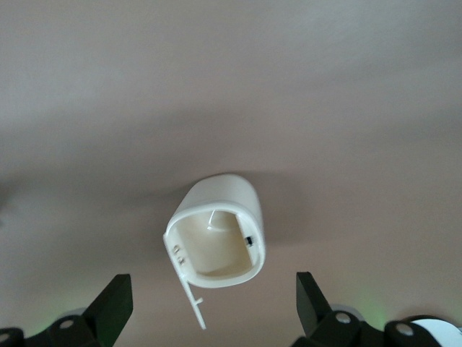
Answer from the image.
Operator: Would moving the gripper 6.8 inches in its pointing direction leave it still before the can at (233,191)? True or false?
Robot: true
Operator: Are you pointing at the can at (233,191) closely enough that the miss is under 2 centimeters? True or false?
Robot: true
